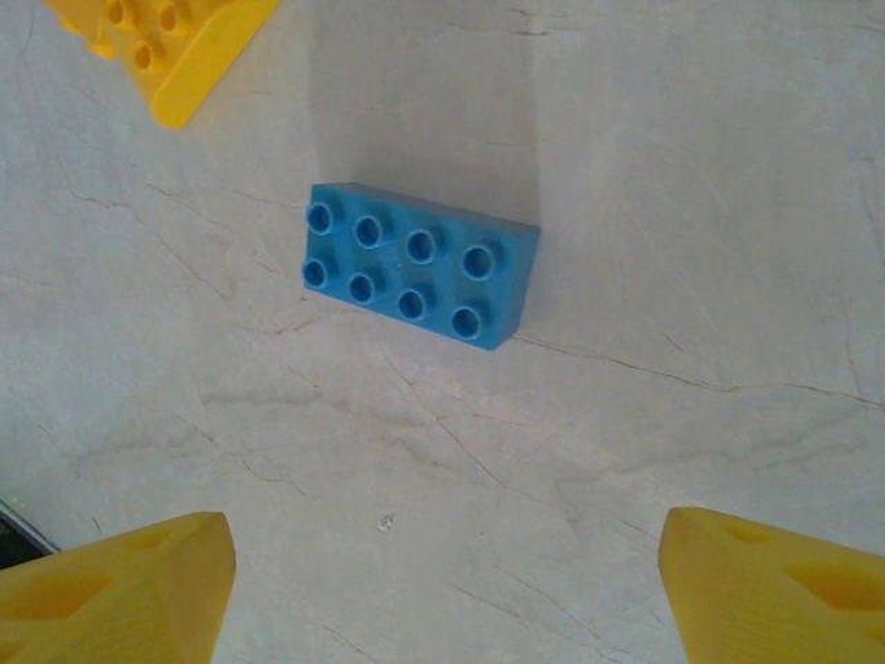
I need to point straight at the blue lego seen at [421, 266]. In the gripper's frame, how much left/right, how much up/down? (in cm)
It's 0.6 centimeters to the left and 2.4 centimeters up in the gripper's frame.
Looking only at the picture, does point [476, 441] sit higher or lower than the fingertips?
Point [476, 441] is higher in the picture.
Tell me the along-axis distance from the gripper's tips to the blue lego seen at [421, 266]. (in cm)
That'd be 7.0 centimeters.
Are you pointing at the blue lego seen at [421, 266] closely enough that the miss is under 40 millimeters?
yes
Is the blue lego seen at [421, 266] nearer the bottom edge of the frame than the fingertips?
No.
